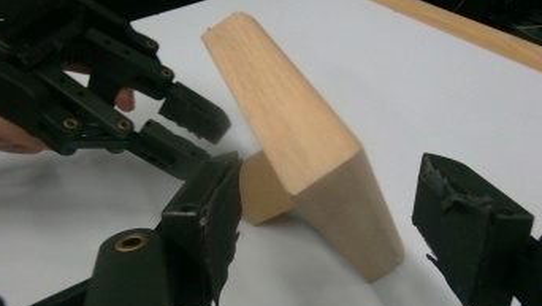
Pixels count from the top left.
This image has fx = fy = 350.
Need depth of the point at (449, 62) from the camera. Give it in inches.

Roughly 14.1 in from the viewpoint.

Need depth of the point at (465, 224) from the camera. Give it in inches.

Roughly 2.8 in from the viewpoint.

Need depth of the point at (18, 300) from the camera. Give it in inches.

Roughly 8.2 in from the viewpoint.

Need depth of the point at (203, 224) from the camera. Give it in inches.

Roughly 2.7 in from the viewpoint.

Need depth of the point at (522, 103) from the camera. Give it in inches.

Roughly 11.9 in from the viewpoint.

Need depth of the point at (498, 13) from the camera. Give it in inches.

Roughly 62.1 in from the viewpoint.

